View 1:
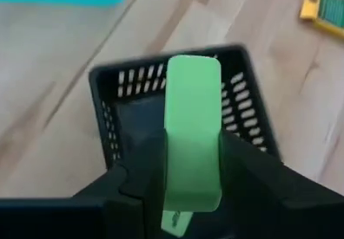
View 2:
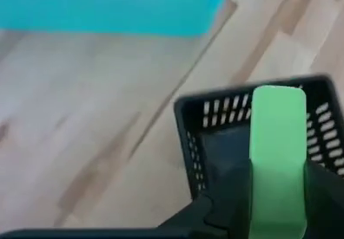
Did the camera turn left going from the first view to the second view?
yes
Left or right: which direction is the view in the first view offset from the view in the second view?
right
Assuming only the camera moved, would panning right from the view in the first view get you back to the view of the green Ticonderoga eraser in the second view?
no
